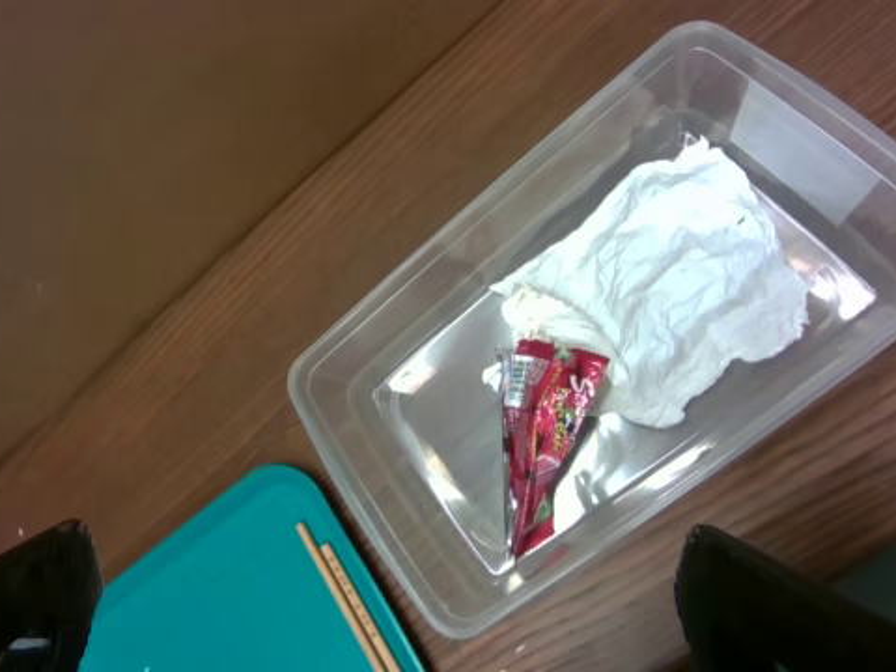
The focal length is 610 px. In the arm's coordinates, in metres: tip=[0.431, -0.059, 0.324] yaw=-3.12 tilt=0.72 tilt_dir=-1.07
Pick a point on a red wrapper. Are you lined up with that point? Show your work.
Red wrapper: pixel (553, 376)
Going straight down, the gripper lands at: (577, 481)
Error right in the image ≈ -0.007 m
Error up in the image ≈ 0.064 m
Image right, in the arm's axes = (cos(yaw), sin(yaw)) = (cos(-3.12), sin(-3.12)) = (-1.000, -0.022)
Image up, in the arm's axes = (-sin(yaw), cos(yaw)) = (0.022, -1.000)
Move = error right × image right + error up × image up = -0.007 × (-1.000, -0.022) + 0.064 × (0.022, -1.000) = (0.008, -0.064) m
Target = tip + move = (0.431, -0.059) + (0.008, -0.064) = (0.439, -0.123) m
Length of the move = √(0.008² + (-0.064)²) = 0.064 m
Lined up (within 0.02 m)? 0.064 ≥ 0.02, so no
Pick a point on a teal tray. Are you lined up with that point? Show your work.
Teal tray: pixel (223, 605)
Going straight down, the gripper lands at: (577, 481)
Error right in the image ≈ -0.276 m
Error up in the image ≈ -0.104 m
Image right, in the arm's axes = (cos(yaw), sin(yaw)) = (cos(-3.12), sin(-3.12)) = (-1.000, -0.022)
Image up, in the arm's axes = (-sin(yaw), cos(yaw)) = (0.022, -1.000)
Move = error right × image right + error up × image up = -0.276 × (-1.000, -0.022) + (-0.104) × (0.022, -1.000) = (0.274, 0.110) m
Target = tip + move = (0.431, -0.059) + (0.274, 0.110) = (0.705, 0.051) m
Length of the move = √(0.274² + 0.110²) = 0.295 m
Lined up (within 0.02 m)? 0.295 ≥ 0.02, so no
